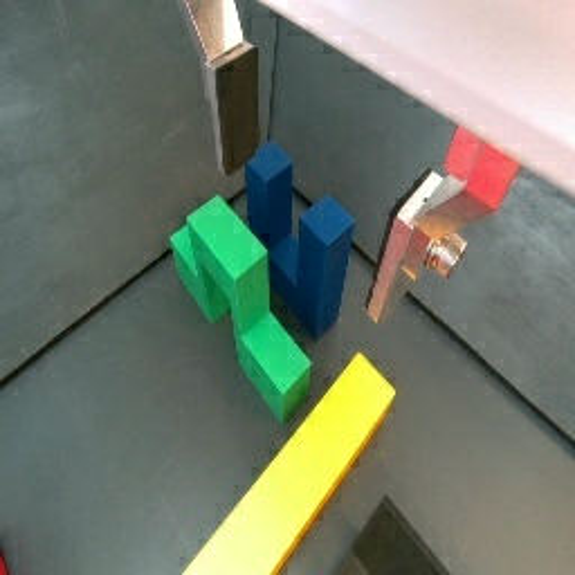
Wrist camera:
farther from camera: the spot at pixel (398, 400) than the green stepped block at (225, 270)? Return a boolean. True
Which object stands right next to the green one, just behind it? The blue U-shaped piece stands right next to the green one.
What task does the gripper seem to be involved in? Picking up coloured blocks
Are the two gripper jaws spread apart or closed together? The jaws are spread apart.
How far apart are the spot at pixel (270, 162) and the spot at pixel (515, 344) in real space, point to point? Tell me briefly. About 9.6 in apart.
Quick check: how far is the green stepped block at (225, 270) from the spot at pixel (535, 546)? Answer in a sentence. I'd say 10.7 in.
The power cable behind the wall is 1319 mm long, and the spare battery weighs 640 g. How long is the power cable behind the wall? 1319 mm
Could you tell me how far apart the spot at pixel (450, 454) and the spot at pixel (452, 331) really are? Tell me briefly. 3.7 in or so.
